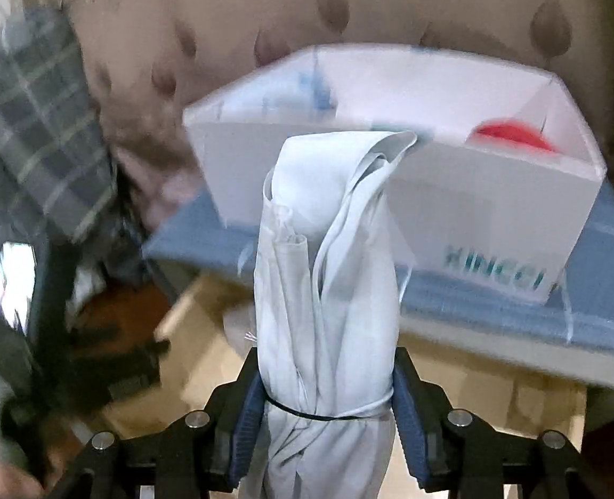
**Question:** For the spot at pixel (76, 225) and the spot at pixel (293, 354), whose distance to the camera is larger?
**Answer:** The spot at pixel (76, 225)

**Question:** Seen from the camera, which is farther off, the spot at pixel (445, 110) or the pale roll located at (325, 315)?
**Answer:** The spot at pixel (445, 110)

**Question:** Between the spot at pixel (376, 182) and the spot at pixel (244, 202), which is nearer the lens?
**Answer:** The spot at pixel (376, 182)

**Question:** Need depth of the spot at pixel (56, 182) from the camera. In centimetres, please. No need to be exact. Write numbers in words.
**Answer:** Sixty-three centimetres

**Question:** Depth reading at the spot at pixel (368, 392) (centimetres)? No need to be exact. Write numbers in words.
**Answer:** Ten centimetres

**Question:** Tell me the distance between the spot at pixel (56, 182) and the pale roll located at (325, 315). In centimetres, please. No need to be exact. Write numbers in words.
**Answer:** Eighty-five centimetres

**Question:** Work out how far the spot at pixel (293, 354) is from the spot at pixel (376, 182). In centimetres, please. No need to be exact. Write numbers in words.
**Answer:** Six centimetres

